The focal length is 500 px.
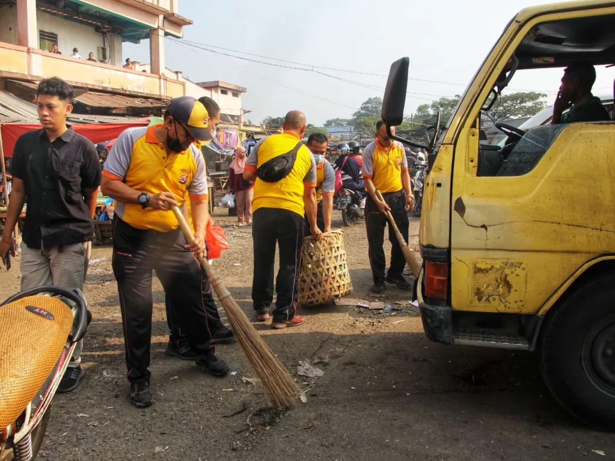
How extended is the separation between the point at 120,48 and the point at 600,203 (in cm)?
2271

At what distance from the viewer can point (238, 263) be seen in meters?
7.56

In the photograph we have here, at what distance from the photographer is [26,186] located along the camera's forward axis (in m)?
3.43

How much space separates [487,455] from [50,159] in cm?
323

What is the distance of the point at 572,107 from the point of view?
3370mm

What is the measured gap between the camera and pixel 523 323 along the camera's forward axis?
114 inches

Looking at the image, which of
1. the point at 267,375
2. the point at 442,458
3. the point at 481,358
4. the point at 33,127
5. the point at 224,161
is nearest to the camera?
the point at 442,458

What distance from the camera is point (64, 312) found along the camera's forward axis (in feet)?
7.72

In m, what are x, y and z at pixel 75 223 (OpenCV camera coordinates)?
(-1.60, -0.05, 3.46)

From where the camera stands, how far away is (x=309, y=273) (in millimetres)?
5082

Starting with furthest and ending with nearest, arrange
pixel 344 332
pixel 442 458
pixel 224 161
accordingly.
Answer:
pixel 224 161 → pixel 344 332 → pixel 442 458

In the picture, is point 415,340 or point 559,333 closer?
point 559,333

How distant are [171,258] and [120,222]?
0.40 meters

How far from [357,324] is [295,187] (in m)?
1.44

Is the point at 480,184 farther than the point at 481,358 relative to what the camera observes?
No

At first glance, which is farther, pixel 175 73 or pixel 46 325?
pixel 175 73

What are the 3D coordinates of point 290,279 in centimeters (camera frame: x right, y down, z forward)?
(-16, 46, 467)

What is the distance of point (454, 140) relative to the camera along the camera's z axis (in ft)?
9.47

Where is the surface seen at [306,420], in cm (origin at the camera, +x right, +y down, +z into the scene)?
(-1, 115, 303)

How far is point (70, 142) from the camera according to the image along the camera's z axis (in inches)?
136

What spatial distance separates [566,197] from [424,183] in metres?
0.78

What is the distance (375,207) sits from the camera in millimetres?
5718

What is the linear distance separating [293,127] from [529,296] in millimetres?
2708
